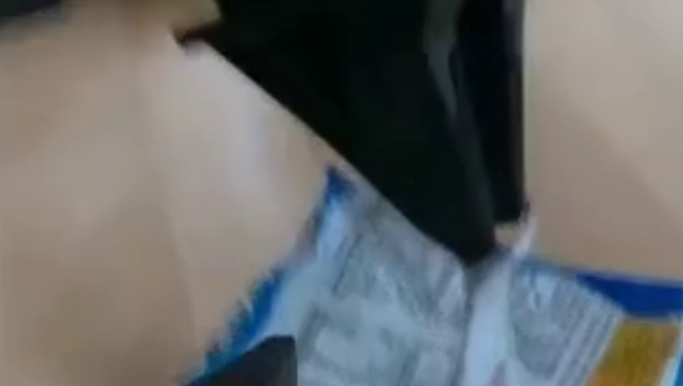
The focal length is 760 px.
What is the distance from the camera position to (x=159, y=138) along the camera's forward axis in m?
0.258

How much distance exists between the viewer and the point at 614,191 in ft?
0.755

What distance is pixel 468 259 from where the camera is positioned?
0.573 ft

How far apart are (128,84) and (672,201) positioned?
0.625 feet

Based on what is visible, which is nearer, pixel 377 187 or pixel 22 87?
pixel 377 187

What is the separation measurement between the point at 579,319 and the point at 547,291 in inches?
0.45

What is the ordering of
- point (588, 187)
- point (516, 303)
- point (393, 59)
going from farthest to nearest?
point (588, 187) → point (516, 303) → point (393, 59)

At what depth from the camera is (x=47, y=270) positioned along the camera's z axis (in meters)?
0.217

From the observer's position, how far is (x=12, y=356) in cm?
19.5

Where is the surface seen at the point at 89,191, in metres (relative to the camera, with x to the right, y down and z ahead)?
(-0.076, 0.000, 0.239)

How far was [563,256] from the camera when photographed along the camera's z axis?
211 mm

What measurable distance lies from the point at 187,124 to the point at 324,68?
114 mm

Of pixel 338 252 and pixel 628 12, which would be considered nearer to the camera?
pixel 338 252

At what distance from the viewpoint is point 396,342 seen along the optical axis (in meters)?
0.180

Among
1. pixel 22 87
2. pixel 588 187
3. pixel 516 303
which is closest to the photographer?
pixel 516 303

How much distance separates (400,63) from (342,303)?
0.068 metres

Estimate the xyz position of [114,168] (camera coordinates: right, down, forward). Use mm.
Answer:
(-70, -7, 247)

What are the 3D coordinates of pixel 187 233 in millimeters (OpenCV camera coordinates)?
(-44, 12, 225)

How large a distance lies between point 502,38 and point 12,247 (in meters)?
0.148

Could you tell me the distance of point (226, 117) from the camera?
0.873ft

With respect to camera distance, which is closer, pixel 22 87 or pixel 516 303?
pixel 516 303

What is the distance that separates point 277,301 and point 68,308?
5.6 centimetres

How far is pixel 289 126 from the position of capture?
261mm
